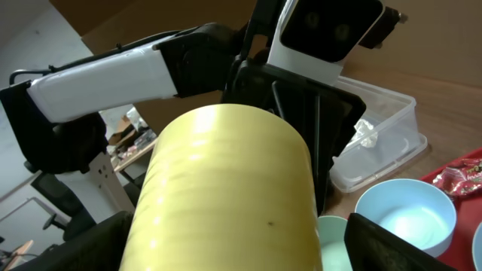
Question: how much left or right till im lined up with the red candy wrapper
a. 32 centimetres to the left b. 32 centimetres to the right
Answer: b. 32 centimetres to the right

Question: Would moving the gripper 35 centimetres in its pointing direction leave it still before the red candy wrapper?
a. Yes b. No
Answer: b. No

